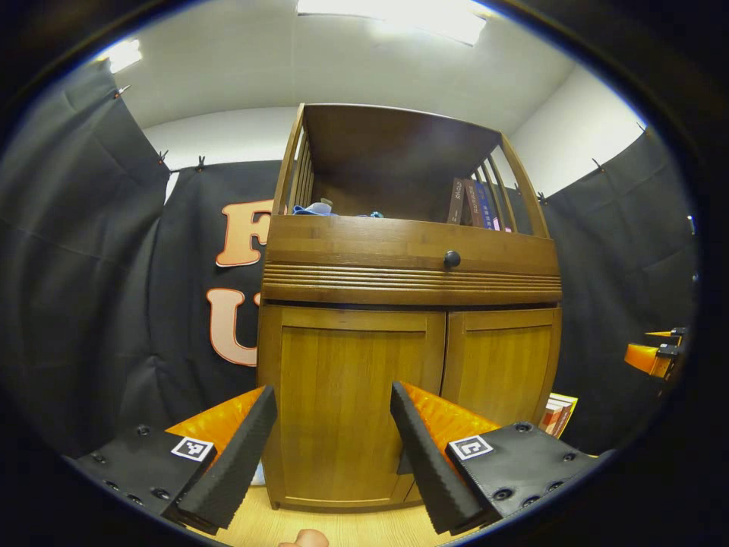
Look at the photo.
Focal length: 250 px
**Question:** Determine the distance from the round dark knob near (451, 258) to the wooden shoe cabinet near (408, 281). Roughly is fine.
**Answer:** 3 inches

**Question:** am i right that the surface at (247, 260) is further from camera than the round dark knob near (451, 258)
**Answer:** Yes

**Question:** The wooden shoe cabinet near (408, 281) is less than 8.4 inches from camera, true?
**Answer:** No

